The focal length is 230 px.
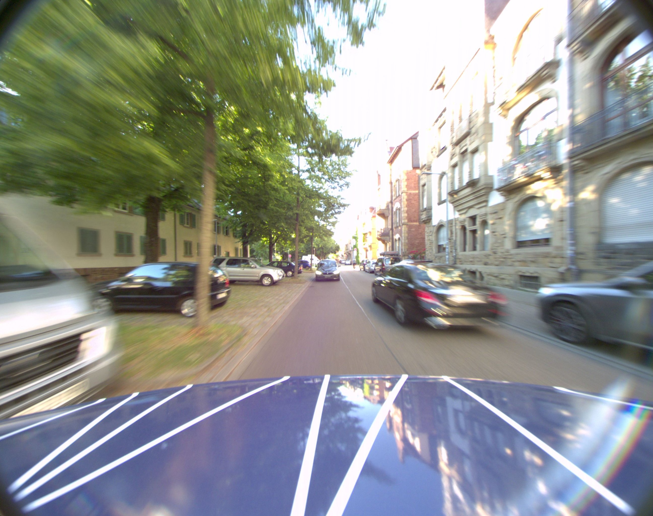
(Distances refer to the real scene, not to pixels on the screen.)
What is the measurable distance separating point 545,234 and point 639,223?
8.93ft

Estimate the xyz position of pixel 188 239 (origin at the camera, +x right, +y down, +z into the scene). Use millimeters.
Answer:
(-13214, -1966, 21706)

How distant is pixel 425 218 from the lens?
18.7 meters

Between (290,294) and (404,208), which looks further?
(404,208)

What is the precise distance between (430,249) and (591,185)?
11.5 m

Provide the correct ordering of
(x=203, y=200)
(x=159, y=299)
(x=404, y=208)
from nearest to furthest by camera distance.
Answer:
1. (x=203, y=200)
2. (x=159, y=299)
3. (x=404, y=208)

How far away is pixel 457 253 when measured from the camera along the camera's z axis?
1452 cm

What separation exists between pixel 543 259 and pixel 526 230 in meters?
1.62

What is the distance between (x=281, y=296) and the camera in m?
10.5

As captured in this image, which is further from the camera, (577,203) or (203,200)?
(577,203)

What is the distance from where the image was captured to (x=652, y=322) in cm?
287

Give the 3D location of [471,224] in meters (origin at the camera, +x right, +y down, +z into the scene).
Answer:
(8.39, -2.12, 13.38)

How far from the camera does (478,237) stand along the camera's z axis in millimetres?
12501

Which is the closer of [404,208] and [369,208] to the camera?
[404,208]

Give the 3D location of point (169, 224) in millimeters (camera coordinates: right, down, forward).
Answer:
(-13241, -2993, 19200)

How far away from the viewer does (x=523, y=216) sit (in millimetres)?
9855

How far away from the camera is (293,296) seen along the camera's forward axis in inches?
418

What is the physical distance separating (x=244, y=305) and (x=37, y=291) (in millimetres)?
6283

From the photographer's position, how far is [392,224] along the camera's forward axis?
29210 millimetres

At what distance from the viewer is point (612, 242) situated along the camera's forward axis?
6.72 m

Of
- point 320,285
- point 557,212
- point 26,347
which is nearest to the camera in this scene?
point 26,347

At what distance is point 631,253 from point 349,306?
7.92 metres

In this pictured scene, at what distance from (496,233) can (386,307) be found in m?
8.75
